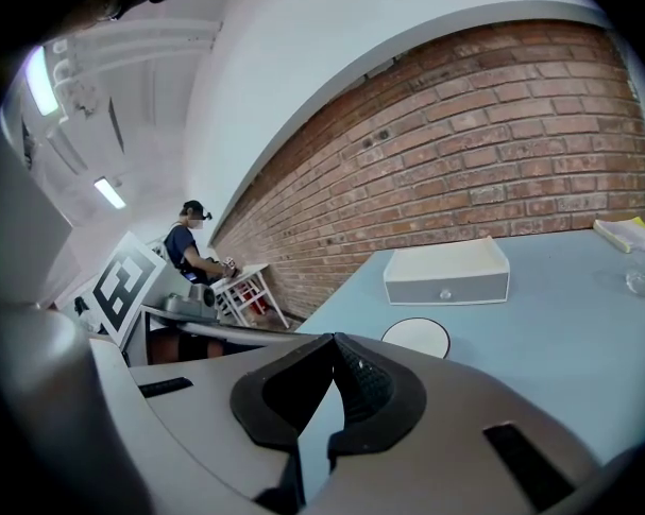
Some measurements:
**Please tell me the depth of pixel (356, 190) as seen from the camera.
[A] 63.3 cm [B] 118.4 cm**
A

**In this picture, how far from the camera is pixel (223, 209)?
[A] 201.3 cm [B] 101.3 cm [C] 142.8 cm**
C

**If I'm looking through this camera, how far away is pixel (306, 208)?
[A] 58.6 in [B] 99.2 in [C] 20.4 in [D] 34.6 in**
D

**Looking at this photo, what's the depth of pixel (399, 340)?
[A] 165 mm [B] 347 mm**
A

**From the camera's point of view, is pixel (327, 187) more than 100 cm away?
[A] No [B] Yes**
A

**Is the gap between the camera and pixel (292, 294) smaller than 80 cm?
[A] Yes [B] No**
B

